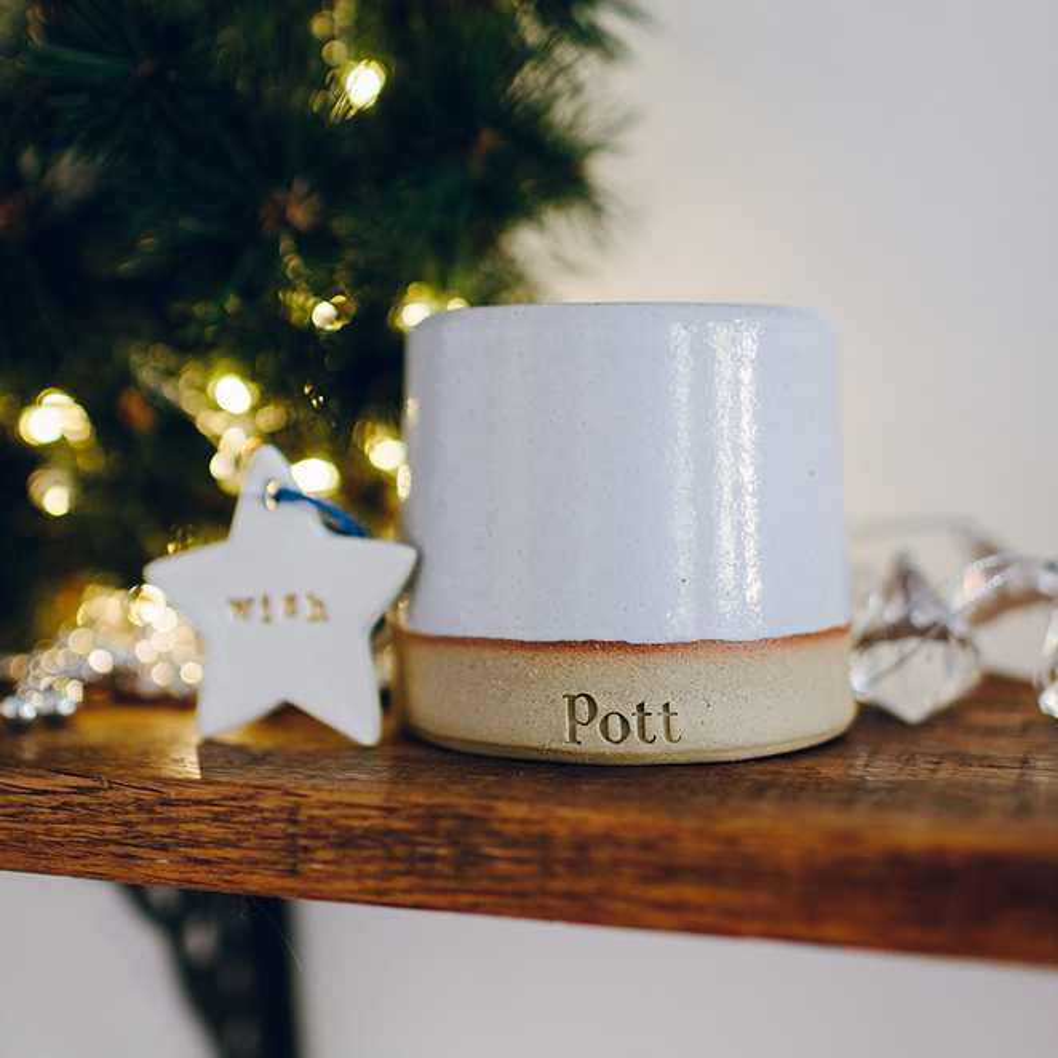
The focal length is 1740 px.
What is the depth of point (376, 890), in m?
0.304
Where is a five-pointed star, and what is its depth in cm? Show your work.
Position in the image: (285, 609)
Edge pixels: (256, 453), (346, 734)
Span in pixels = √((346 − 256)² + (734 − 453)²) = 295 px
True span ≈ 6.0 cm
Depth = focal length × true span / span in pixels = 1740 × 6.0 / 295 = 35.4 cm
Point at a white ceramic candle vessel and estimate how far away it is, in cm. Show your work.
Position in the image: (624, 534)
Edge pixels: (576, 307), (672, 761)
Span in pixels = √((672 − 576)² + (761 − 307)²) = 464 px
True span ≈ 8.7 cm
Depth = focal length × true span / span in pixels = 1740 × 8.7 / 464 = 32.6 cm
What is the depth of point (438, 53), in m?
0.380
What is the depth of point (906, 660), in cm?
37.2
